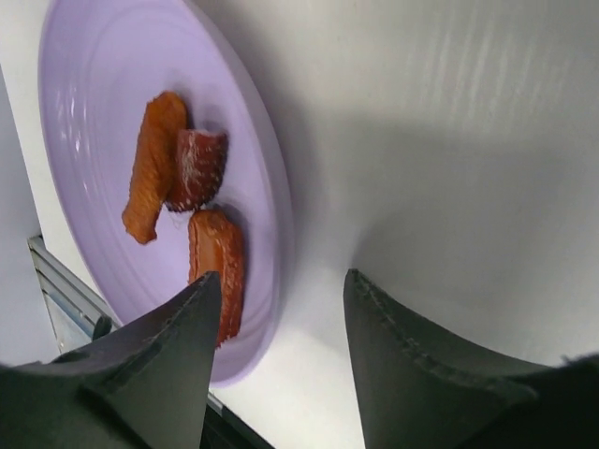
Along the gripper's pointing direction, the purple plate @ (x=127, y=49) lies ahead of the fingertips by 11.4 centimetres.
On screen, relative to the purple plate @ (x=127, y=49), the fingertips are lower.
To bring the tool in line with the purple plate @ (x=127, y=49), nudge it left.
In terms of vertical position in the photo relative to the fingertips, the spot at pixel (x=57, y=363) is further down.
